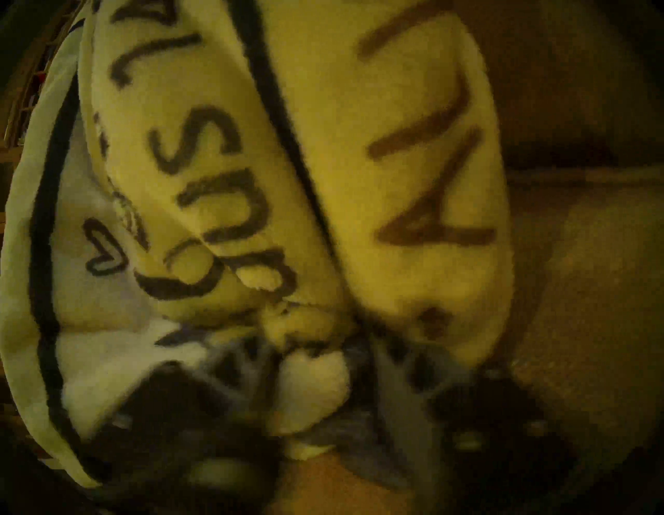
The point at (497, 46) — depth, in centimeters? Use a full sentence. Answer: From the viewpoint of this photo, the point at (497, 46) is 5.7 centimeters away.
Give me the depth of the point at (559, 137). [centimeters] Use a full sentence. Answer: The point at (559, 137) appears at a camera distance of 6.3 centimeters.
How far off is the point at (526, 94) from whoever took this picture, in centimeters? Use a full sentence. Answer: The point at (526, 94) is at a depth of 6.1 centimeters.
What's the depth to the point at (516, 101), in centimeters? Use a full sentence. Answer: In camera coordinates, the point at (516, 101) has a depth of 6.5 centimeters.
Please tell me the depth of the point at (520, 56) as seen from the camera. [centimeters] Use a full sentence. Answer: The z-distance from the camera to the point at (520, 56) is 5.5 centimeters.
